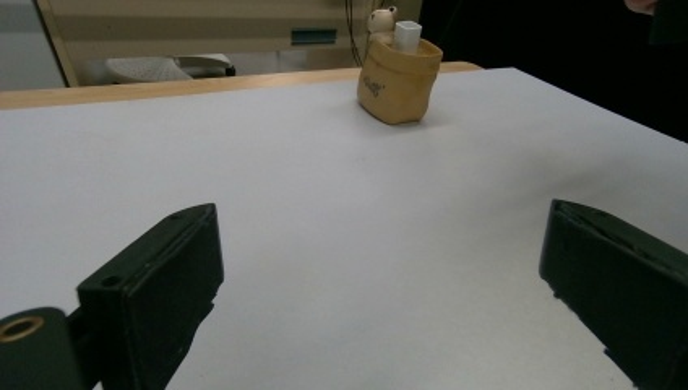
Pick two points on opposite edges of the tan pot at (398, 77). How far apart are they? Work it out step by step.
Physical size ≈ 7.4 cm
Edge pixels: (363, 68), (430, 89)
Size in pixels = √((430 − 363)² + (89 − 68)²) = 70 px
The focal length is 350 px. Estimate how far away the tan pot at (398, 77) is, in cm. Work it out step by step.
Distance from the camera = focal length × physical size ÷ size in pixels = 350 × 7.4 ÷ 70 = 37.0 cm
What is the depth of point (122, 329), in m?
0.058
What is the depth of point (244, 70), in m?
2.115
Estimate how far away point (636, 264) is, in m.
0.066
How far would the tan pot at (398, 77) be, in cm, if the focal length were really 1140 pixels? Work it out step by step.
Distance from the camera = focal length × physical size ÷ size in pixels = 1140 × 7.4 ÷ 70 = 120.5 cm
